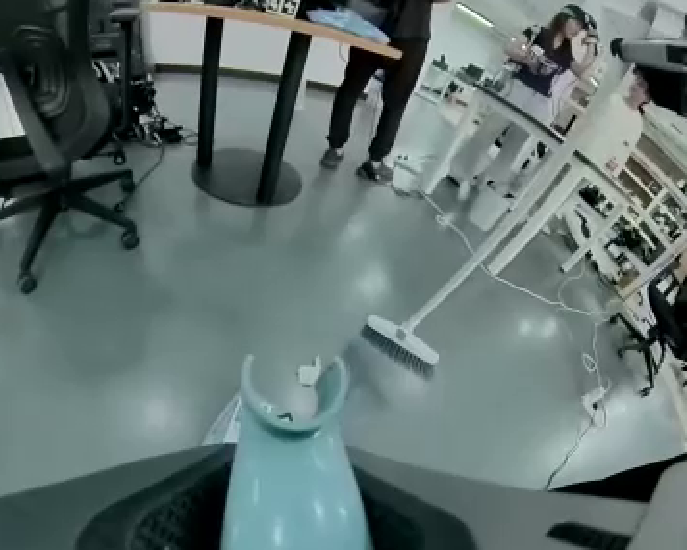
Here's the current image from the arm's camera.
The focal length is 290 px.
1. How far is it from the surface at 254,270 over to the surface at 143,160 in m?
0.97 metres
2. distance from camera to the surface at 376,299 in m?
1.20 metres
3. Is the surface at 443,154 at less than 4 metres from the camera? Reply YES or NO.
YES
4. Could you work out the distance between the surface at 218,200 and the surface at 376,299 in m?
0.84 metres
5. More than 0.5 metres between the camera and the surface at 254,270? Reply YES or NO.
YES
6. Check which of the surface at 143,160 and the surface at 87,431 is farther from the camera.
the surface at 143,160
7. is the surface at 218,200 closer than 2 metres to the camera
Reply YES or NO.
YES
